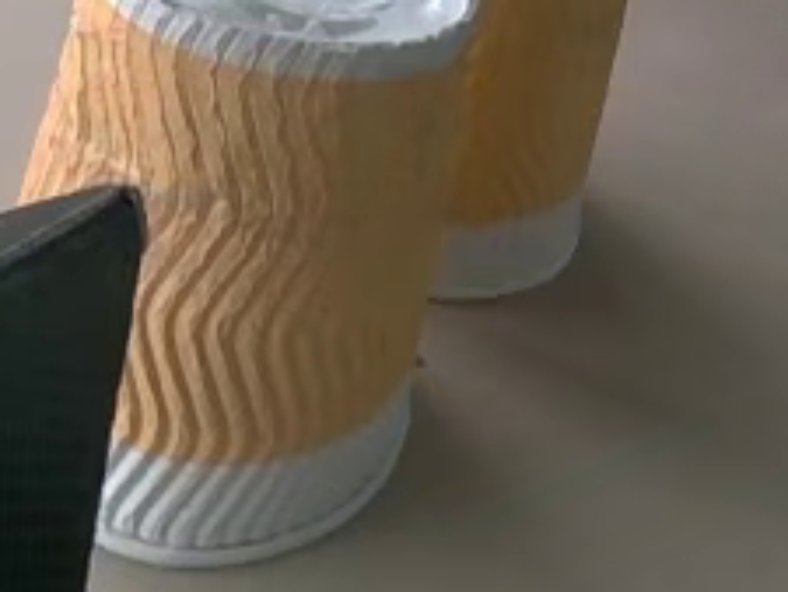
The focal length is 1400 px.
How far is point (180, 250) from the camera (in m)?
0.184
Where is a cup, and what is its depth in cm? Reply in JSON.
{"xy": [267, 26], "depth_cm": 17.4}
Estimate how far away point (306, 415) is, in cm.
20.1
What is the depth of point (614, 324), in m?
0.274
